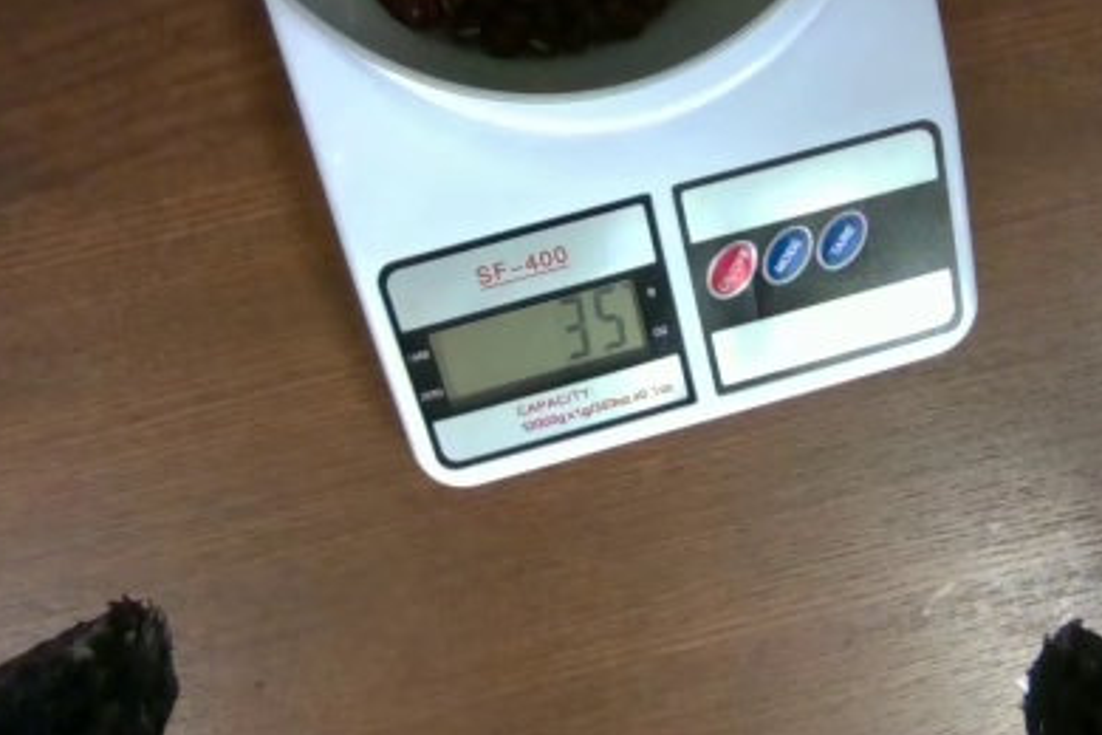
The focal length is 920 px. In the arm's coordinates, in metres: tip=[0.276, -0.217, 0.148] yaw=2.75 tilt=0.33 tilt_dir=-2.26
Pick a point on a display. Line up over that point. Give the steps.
Display: pixel (569, 332)
Spot straight below the gripper: (558, 401)
Gap right in the image ~ 0.002 m
Gap up in the image ~ 0.018 m
Image right, in the arm's axes = (cos(yaw), sin(yaw)) = (cos(2.75), sin(2.75)) = (-0.924, 0.382)
Image up, in the arm's axes = (-sin(yaw), cos(yaw)) = (-0.382, -0.924)
Move = gap right * image right + gap up * image up = 0.002 * (-0.924, 0.382) + 0.018 * (-0.382, -0.924) = (-0.009, -0.016) m
New position = tip + move = (0.276, -0.217) + (-0.009, -0.016) = (0.267, -0.233) m
Length of the move = sqrt((-0.009)**2 + (-0.016)**2) = 0.018 m
Lined up before the move (within 0.02 m)? 0.018 < 0.02, so yes
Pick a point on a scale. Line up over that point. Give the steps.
Scale: pixel (662, 255)
Spot straight below the gripper: (558, 401)
Gap right in the image ~ 0.025 m
Gap up in the image ~ 0.037 m
Image right, in the arm's axes = (cos(yaw), sin(yaw)) = (cos(2.75), sin(2.75)) = (-0.924, 0.382)
Image up, in the arm's axes = (-sin(yaw), cos(yaw)) = (-0.382, -0.924)
Move = gap right * image right + gap up * image up = 0.025 * (-0.924, 0.382) + 0.037 * (-0.382, -0.924) = (-0.037, -0.025) m
New position = tip + move = (0.276, -0.217) + (-0.037, -0.025) = (0.239, -0.242) m
Length of the move = sqrt((-0.037)**2 + (-0.025)**2) = 0.045 m
Lined up before the move (within 0.02 m)? 0.045 >= 0.02, so no
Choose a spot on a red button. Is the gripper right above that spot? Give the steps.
Red button: pixel (738, 261)
Spot straight below the gripper: (558, 401)
Gap right in the image ~ 0.045 m
Gap up in the image ~ 0.036 m
Image right, in the arm's axes = (cos(yaw), sin(yaw)) = (cos(2.75), sin(2.75)) = (-0.924, 0.382)
Image up, in the arm's axes = (-sin(yaw), cos(yaw)) = (-0.382, -0.924)
Move = gap right * image right + gap up * image up = 0.045 * (-0.924, 0.382) + 0.036 * (-0.382, -0.924) = (-0.055, -0.016) m
New position = tip + move = (0.276, -0.217) + (-0.055, -0.016) = (0.221, -0.233) m
Length of the move = sqrt((-0.055)**2 + (-0.016)**2) = 0.057 m
Lined up (within 0.02 m)? 0.057 >= 0.02, so no
